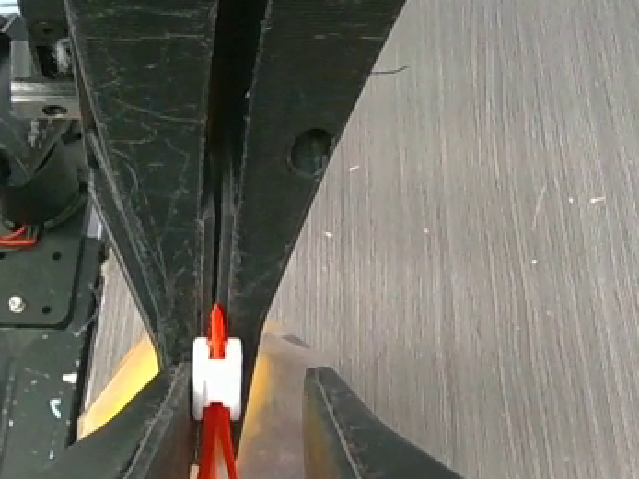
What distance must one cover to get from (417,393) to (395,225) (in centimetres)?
11.8

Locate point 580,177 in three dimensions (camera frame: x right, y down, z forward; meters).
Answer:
(0.180, -0.042, 0.521)

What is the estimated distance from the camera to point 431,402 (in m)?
0.443

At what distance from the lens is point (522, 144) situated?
53.4 centimetres

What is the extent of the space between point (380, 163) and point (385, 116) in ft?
0.133

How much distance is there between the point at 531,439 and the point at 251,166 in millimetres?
358

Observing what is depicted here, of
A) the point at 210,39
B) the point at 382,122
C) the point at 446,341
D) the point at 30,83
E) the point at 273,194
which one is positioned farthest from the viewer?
the point at 382,122

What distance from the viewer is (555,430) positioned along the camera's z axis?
0.435 meters

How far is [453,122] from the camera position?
0.544 metres

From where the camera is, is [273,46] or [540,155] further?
[540,155]

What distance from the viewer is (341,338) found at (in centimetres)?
46.3

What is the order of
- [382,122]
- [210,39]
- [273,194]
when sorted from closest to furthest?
[210,39] → [273,194] → [382,122]

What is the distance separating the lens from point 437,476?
0.287 ft

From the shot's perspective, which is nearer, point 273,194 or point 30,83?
point 273,194

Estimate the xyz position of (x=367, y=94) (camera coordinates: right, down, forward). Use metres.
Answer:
(0.035, -0.107, 0.557)

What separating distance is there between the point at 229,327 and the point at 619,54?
0.515 metres

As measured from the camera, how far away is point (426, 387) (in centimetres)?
44.7

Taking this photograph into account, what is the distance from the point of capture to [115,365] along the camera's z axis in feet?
1.490

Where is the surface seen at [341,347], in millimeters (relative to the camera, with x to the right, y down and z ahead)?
(14, 69, 460)

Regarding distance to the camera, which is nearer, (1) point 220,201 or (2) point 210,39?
(2) point 210,39

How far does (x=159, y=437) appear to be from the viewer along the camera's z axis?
0.324ft

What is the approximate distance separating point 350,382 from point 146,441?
0.361 m

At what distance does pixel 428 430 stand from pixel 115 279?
229mm
